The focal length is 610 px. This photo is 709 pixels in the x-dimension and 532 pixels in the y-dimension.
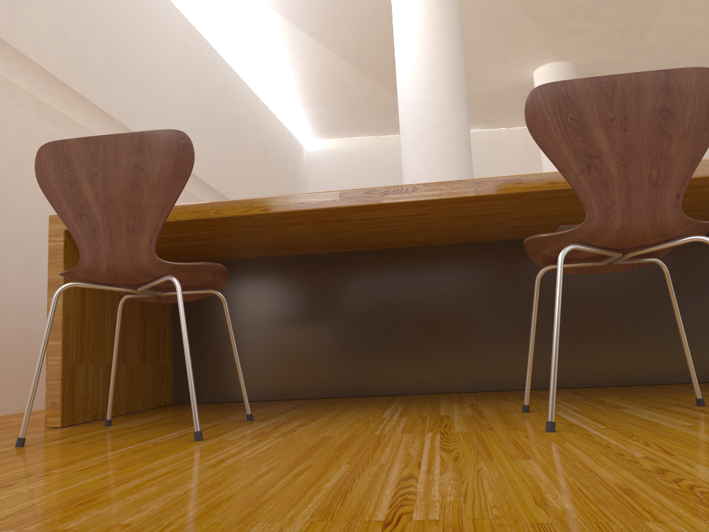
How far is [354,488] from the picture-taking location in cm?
76

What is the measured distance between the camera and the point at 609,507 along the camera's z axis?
615mm

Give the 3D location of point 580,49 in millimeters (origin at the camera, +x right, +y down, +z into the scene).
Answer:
(2224, -2129, 6042)

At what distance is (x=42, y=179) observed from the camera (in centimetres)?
144

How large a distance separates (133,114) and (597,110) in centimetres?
290

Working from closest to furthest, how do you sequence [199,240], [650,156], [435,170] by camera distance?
[650,156] → [199,240] → [435,170]

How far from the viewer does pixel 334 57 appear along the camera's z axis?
6013 mm

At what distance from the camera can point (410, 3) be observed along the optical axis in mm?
3728

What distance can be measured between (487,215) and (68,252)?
4.10 ft

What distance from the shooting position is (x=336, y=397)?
92.1 inches

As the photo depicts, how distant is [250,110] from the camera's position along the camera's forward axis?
5822 mm

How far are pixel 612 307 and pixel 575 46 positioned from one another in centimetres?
455

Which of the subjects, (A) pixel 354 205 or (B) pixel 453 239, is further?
(B) pixel 453 239

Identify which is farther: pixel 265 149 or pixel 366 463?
pixel 265 149

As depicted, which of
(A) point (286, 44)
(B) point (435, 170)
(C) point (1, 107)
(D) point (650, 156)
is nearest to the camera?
(D) point (650, 156)

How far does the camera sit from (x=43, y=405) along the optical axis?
2533mm

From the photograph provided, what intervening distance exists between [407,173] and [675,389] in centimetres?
209

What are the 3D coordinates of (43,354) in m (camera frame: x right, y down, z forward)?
(-0.70, 0.20, 1.38)

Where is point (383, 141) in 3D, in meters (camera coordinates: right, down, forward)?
(0.39, -1.66, 8.22)

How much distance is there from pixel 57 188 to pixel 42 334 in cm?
137

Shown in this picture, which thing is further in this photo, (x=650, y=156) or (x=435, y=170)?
(x=435, y=170)

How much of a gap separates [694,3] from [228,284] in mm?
5119

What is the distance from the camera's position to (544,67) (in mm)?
6315
